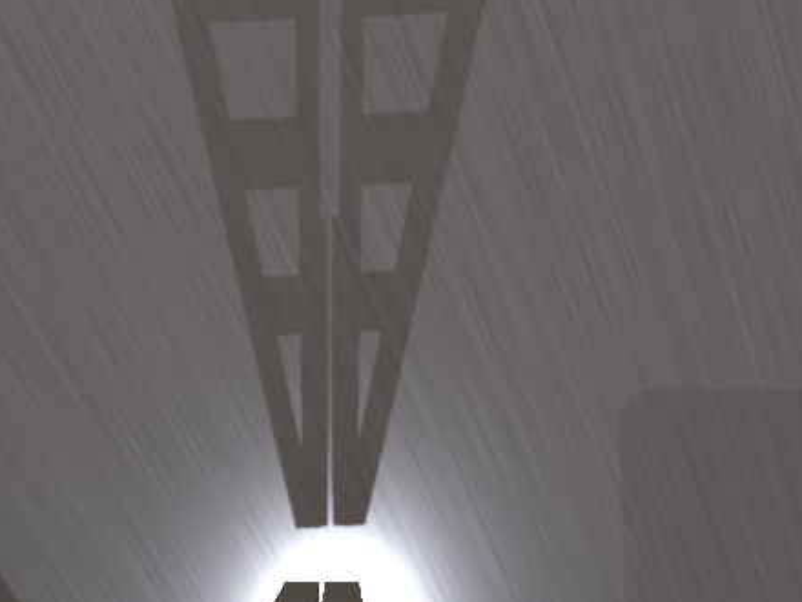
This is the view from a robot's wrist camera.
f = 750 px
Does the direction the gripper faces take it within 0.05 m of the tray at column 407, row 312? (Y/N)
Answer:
Y
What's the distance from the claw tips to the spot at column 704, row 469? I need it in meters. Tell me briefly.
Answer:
Something like 0.049 m.
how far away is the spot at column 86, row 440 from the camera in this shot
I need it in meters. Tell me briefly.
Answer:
Somewhere near 0.088 m.
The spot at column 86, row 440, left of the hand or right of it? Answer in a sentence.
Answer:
I'd say left.
